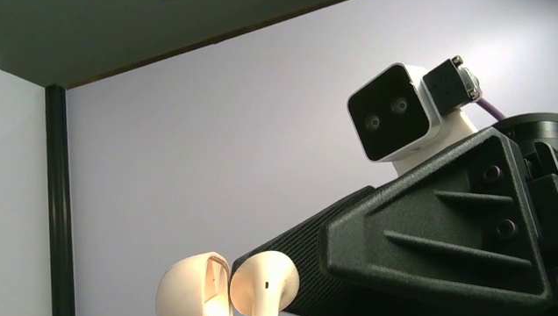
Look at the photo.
Input: I'd like the distance from the camera to point <46, 46>. Give it in cm. Tell me briefly.
Output: Around 233.3 cm.
Input: Measure the straight-line distance from point <46, 46> to point <189, 79>. Give it in cm. Answer in a sentence.
Output: They're about 208.8 cm apart.
Input: Out of point <189, 79> and point <397, 33>, which is closer in? Tell me briefly.
Output: Should be point <397, 33>.
